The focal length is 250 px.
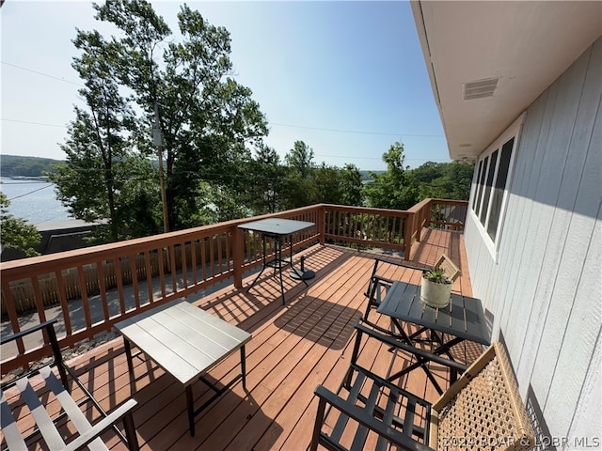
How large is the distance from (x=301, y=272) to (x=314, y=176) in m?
17.2

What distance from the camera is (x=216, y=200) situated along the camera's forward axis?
1451 centimetres

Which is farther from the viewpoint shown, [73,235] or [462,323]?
[73,235]

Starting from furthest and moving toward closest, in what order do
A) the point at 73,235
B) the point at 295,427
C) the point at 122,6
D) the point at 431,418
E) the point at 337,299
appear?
1. the point at 73,235
2. the point at 122,6
3. the point at 337,299
4. the point at 295,427
5. the point at 431,418

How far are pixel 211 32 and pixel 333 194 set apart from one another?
43.7 ft

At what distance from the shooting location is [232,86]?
14492 millimetres

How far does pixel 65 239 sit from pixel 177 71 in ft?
45.3

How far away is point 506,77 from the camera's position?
166cm

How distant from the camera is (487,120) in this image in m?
2.94

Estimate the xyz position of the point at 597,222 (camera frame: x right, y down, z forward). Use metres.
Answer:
(1.13, -0.01, 0.94)

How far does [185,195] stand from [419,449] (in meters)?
16.3

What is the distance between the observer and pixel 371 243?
18.0ft

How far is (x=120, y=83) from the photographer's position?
12.8 metres

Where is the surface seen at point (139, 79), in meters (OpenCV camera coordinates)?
(-8.50, -7.71, 12.93)

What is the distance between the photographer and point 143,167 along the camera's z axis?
579 inches

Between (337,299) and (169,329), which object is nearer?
(169,329)

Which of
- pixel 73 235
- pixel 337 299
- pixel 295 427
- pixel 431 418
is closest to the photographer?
pixel 431 418

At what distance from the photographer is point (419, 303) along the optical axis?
2.08 m

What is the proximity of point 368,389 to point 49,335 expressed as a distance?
2318mm

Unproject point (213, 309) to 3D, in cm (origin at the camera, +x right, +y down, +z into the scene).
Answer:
(-110, 105, 307)

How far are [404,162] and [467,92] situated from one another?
18225mm

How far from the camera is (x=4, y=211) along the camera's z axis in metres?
10.8

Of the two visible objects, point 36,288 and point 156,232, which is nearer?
point 36,288
